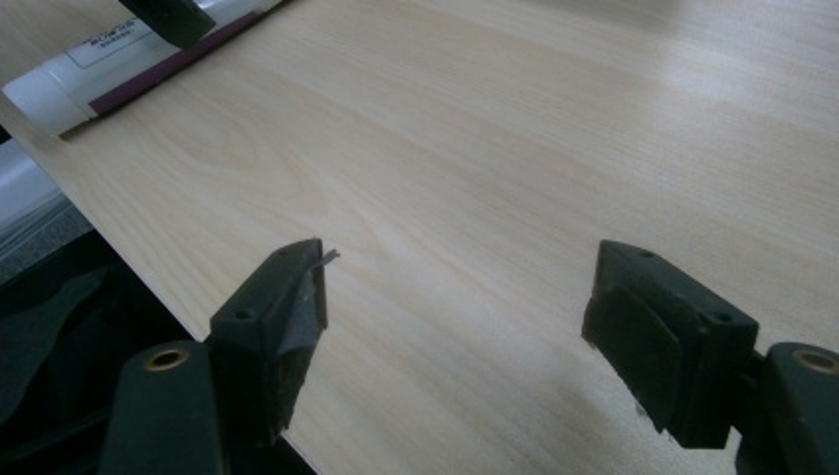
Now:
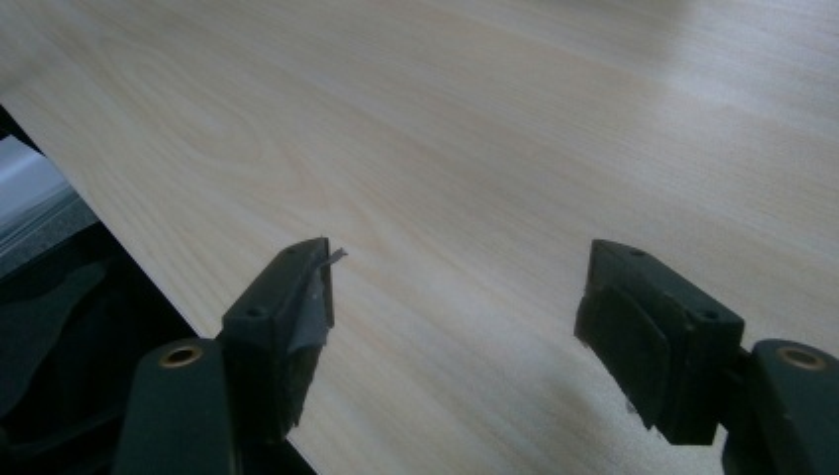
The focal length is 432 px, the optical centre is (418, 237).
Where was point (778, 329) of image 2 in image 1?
[781, 325]
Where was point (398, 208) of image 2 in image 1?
[398, 212]
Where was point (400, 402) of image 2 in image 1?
[406, 408]
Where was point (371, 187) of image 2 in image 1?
[370, 190]
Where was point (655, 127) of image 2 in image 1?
[653, 125]
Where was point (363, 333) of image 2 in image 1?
[366, 338]
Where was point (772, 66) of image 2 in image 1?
[767, 62]
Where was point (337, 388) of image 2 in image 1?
[341, 395]
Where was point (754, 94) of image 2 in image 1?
[751, 90]
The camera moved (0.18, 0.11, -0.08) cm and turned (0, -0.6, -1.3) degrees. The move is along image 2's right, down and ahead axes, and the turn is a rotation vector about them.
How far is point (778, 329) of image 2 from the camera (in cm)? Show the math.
Same point in image 1: (781, 325)
Lens distortion: small
Corrected for the turn = (781, 325) rotated by (0, 0.6, 1.3) degrees = (787, 334)
Shift in x = 787 - 778 = 9 px, too small to triangulate
Depth by eye ≈ 12.0 cm
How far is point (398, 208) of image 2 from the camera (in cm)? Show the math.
Same point in image 1: (398, 212)
Lens distortion: small
Corrected for the turn = (398, 212) rotated by (0, 0.6, 1.3) degrees = (403, 212)
Shift in x = 403 - 398 = 5 px, too small to triangulate
Depth by eye ≈ 16.2 cm
